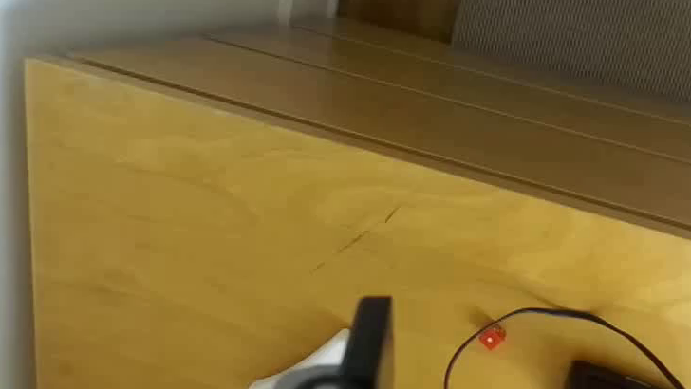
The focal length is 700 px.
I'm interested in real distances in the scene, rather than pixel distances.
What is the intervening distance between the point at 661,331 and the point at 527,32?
2.607 ft

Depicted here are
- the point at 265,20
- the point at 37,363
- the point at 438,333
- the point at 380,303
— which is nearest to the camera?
the point at 380,303

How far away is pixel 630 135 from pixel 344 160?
392mm

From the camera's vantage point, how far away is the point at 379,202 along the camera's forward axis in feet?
1.819

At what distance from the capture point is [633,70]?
113.9 cm

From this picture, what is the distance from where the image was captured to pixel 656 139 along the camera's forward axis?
77.3cm

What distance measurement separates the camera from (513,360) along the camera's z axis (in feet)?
1.807

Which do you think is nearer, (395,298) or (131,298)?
(395,298)

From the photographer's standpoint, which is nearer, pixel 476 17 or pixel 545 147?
pixel 545 147

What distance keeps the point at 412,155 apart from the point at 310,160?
8.1cm

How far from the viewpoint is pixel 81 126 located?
2.097 feet

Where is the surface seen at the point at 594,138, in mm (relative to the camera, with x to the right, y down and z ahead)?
(262, -60, 713)

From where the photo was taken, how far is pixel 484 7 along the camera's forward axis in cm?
120.6

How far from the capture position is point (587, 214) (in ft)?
1.619

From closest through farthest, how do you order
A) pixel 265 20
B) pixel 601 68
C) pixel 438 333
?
pixel 438 333, pixel 265 20, pixel 601 68

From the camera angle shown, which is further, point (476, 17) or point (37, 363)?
point (476, 17)

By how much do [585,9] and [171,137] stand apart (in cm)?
80.5

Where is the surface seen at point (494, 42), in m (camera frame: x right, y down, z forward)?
(0.262, -0.266, 1.214)

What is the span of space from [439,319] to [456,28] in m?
0.785

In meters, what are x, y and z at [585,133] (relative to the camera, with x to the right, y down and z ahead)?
(0.260, -0.067, 0.737)

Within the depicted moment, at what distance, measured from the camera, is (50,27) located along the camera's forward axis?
2.266ft

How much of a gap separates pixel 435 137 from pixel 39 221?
37.4 cm

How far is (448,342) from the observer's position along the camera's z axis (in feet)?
1.865
